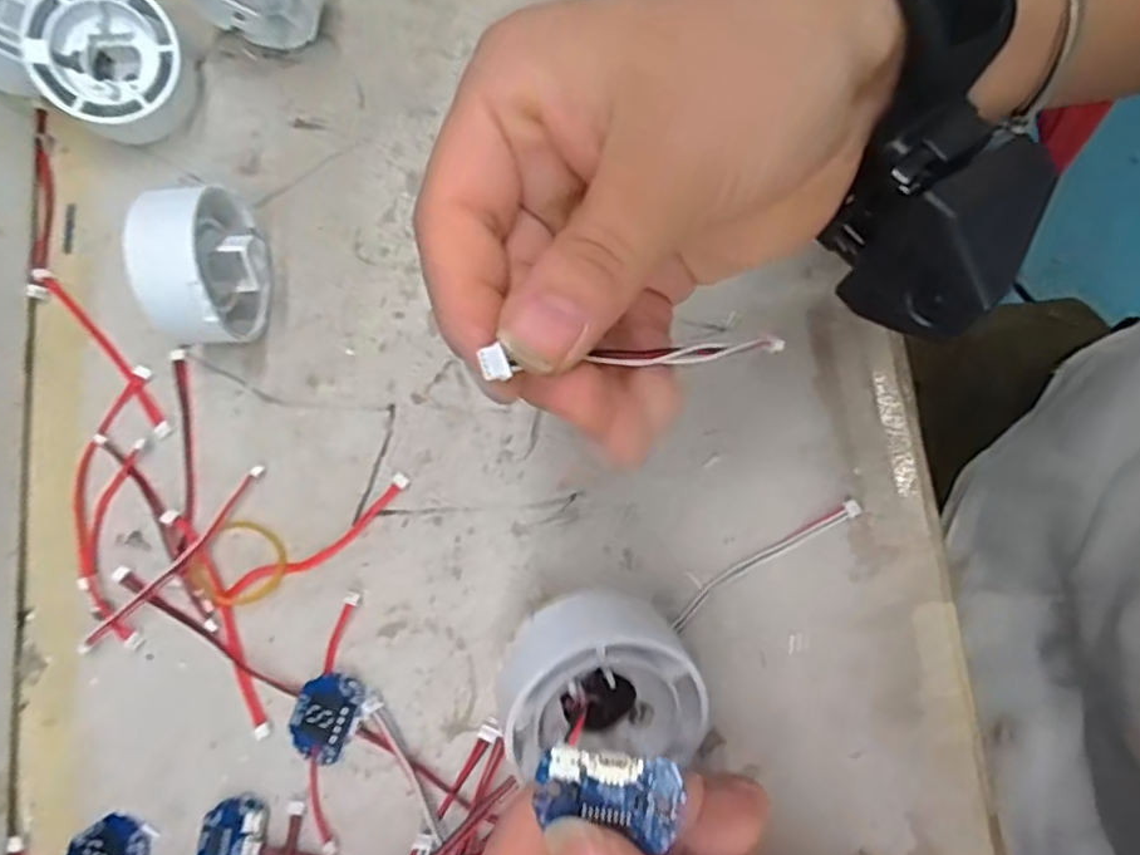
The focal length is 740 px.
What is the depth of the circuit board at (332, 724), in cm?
25.5
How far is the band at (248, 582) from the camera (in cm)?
26.9
